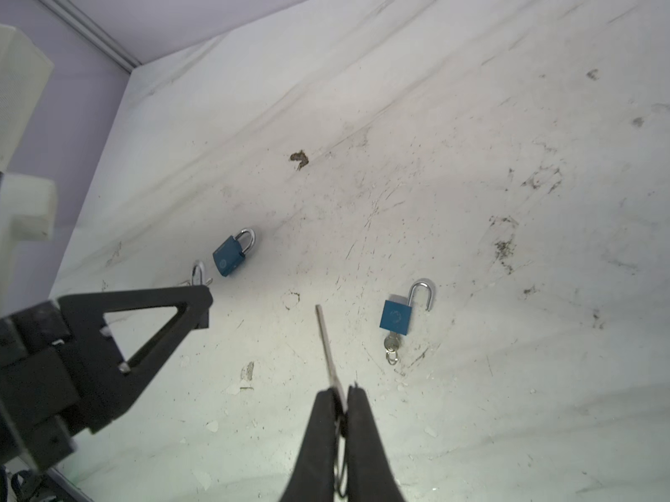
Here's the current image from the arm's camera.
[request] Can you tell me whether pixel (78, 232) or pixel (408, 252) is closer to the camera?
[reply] Pixel (408, 252)
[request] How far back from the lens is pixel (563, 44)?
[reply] 26.0 cm
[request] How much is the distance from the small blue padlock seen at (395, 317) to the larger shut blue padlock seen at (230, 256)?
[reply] 21.5 cm
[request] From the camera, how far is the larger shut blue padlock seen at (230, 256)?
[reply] 35.3 cm
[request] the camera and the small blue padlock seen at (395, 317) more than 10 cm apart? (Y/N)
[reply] Y
